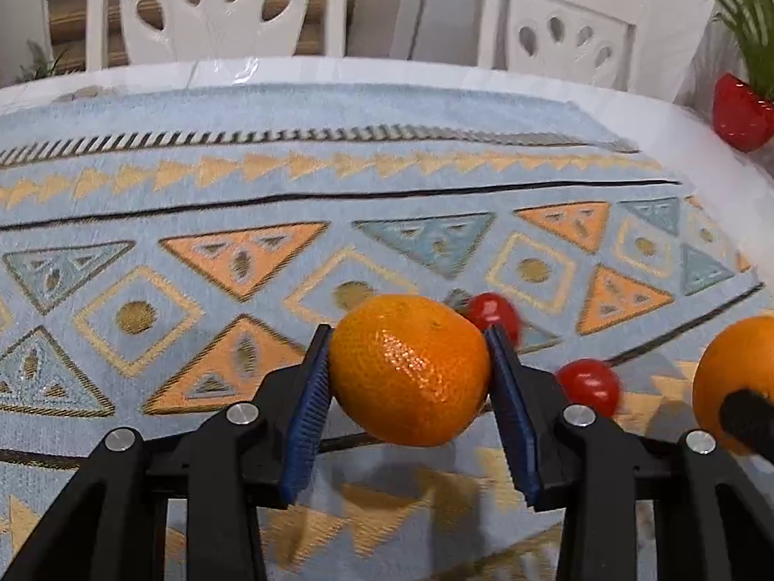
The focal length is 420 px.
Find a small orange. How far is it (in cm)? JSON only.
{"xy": [409, 368], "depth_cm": 9.4}
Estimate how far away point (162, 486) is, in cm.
5.9
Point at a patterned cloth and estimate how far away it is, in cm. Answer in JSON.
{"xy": [94, 266], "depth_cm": 16.2}
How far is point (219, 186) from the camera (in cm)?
21.8
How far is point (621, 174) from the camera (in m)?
0.324
